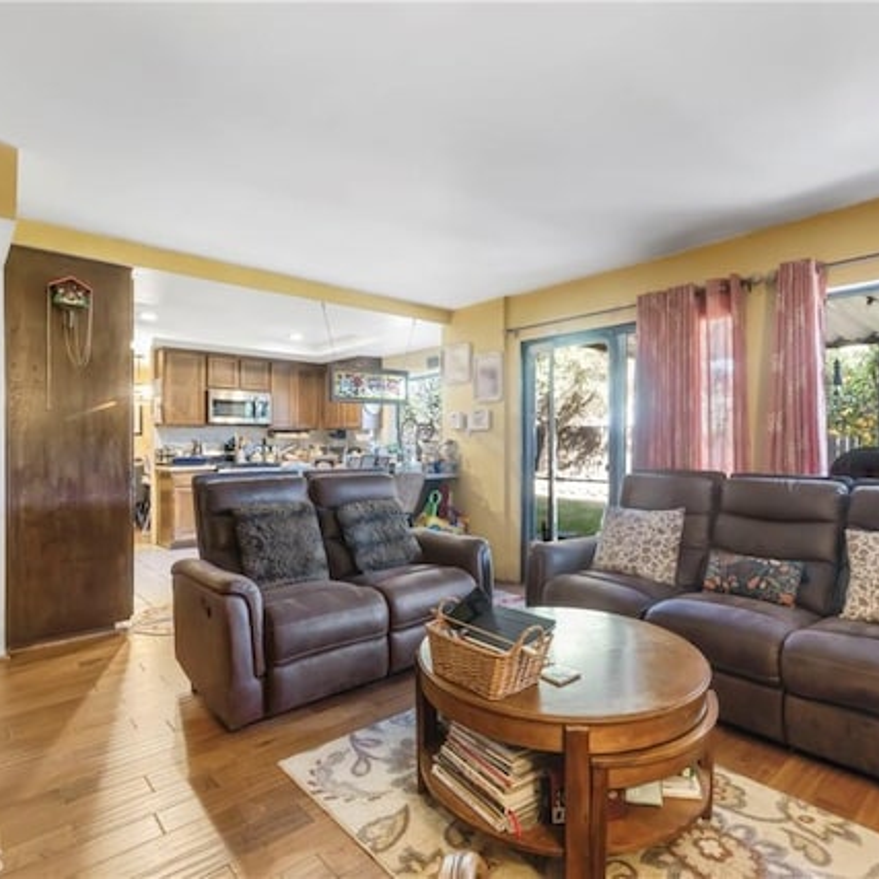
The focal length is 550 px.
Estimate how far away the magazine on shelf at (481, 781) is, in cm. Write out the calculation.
Edge pixels: (432, 769), (543, 777)
Real span ≈ 32.1 cm
Apparent span = √((543 - 432)² + (777 - 769)²) = 111 px
Distance from the camera = focal length · real span / apparent span = 550 · 32.1 / 111 = 159.1 cm
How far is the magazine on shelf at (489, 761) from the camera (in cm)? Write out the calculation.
Edge pixels: (441, 745), (537, 778)
Real span ≈ 29.7 cm
Apparent span = √((537 - 441)² + (778 - 745)²) = 102 px
Distance from the camera = focal length · real span / apparent span = 550 · 29.7 / 102 = 160.1 cm
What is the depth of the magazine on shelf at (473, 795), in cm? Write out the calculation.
Edge pixels: (436, 778), (536, 819)
Real span ≈ 30.9 cm
Apparent span = √((536 - 436)² + (819 - 778)²) = 108 px
Distance from the camera = focal length · real span / apparent span = 550 · 30.9 / 108 = 157.4 cm
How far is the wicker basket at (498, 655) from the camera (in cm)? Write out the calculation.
Edge pixels: (426, 641), (551, 641)
Real span ≈ 36.6 cm
Apparent span = 551 - 426 = 125 px
Distance from the camera = focal length · real span / apparent span = 550 · 36.6 / 125 = 161.0 cm
